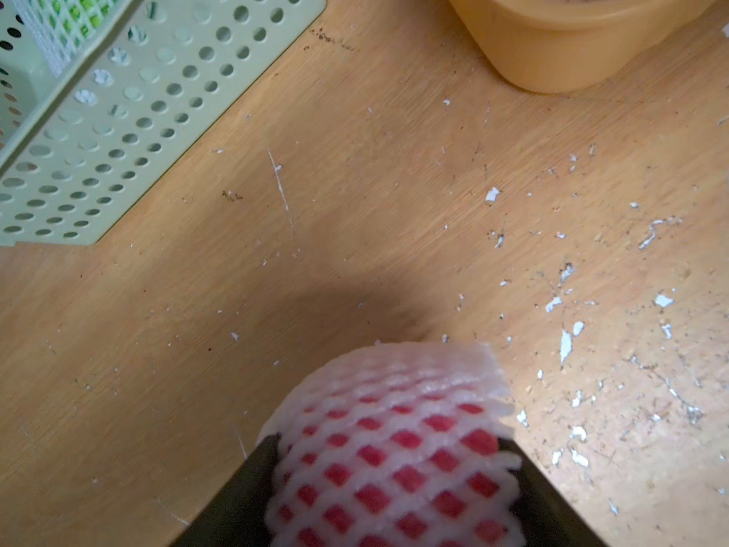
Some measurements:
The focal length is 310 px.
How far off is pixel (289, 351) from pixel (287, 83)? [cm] Looks like 16.4 cm.
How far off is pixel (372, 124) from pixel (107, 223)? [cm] Looks like 21.4 cm.
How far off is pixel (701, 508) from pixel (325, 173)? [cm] Looks like 24.4 cm.
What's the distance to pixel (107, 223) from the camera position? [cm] Somewhere near 24.4 cm.
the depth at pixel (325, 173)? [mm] 195 mm or so.
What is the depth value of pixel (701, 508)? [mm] It's 127 mm away.
